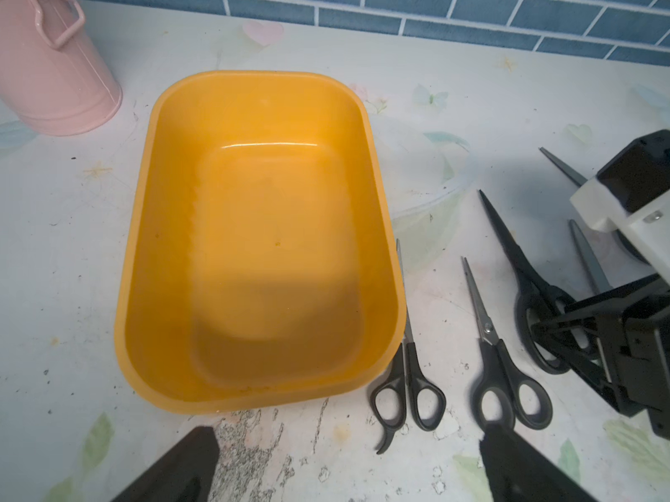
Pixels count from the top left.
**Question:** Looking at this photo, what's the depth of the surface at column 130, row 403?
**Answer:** Depth: 19.7 cm.

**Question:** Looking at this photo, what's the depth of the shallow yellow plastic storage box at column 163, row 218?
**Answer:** Depth: 20.2 cm.

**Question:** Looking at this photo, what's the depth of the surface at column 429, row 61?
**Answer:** Depth: 37.9 cm.

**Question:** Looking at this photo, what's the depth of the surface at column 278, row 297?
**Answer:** Depth: 23.0 cm.

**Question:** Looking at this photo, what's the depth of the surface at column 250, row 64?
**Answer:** Depth: 34.9 cm.

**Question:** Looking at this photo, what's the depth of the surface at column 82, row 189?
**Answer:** Depth: 26.2 cm.

